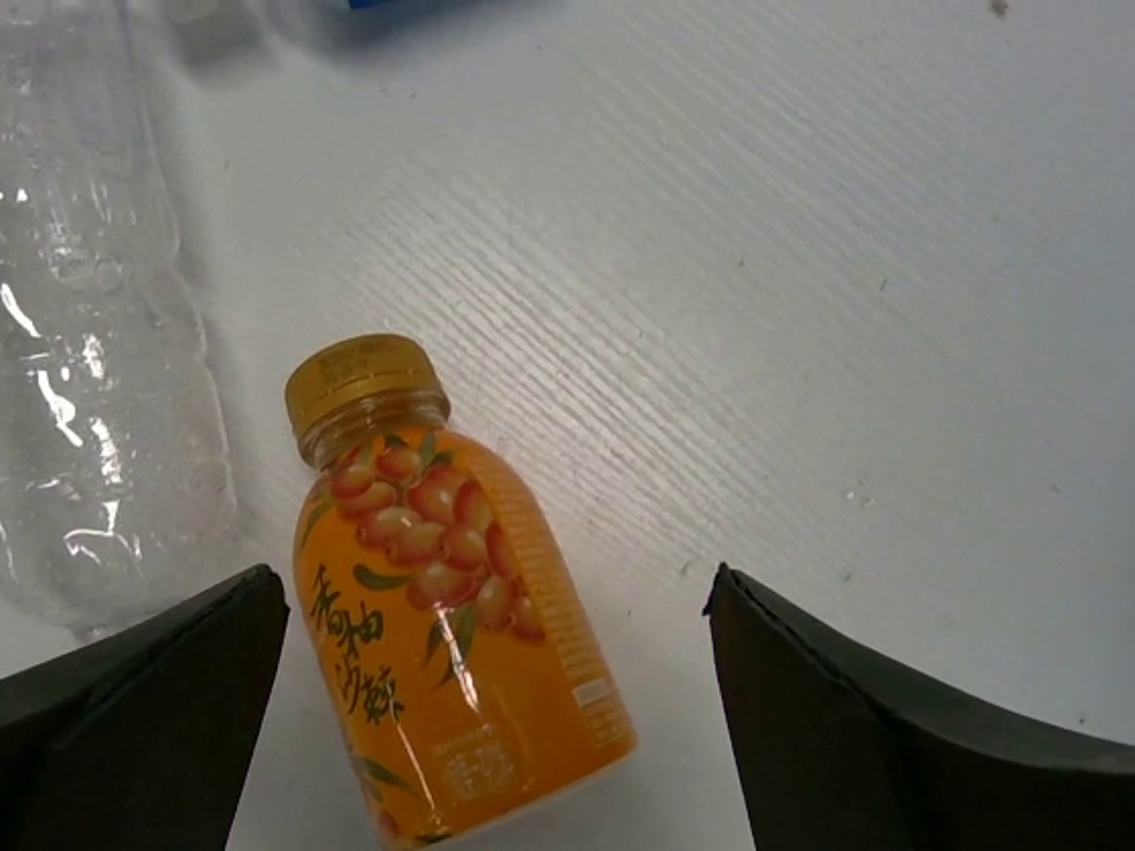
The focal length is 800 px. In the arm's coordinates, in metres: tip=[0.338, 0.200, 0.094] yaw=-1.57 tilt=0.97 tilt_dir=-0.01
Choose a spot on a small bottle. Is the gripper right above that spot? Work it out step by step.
Small bottle: at (477, 700)
Going straight down, the gripper lands at: (497, 584)
Offset right in the picture ≈ -0.003 m
Offset up in the picture ≈ -0.022 m
Picture right, in the arm's axes = (cos(yaw), sin(yaw)) = (cos(-1.57), sin(-1.57)) = (0.001, -1.000)
Picture up, in the arm's axes = (-sin(yaw), cos(yaw)) = (1.000, 0.001)
Move = offset right × picture right + offset up × picture up = -0.003 × (0.001, -1.000) + (-0.022) × (1.000, 0.001) = (-0.022, 0.003) m
New position = tip + move = (0.338, 0.200) + (-0.022, 0.003) = (0.316, 0.203) m
Distance to move = √((-0.022)² + 0.003²) = 0.022 m
Lined up (within 0.02 m)? 0.022 ≥ 0.02, so no
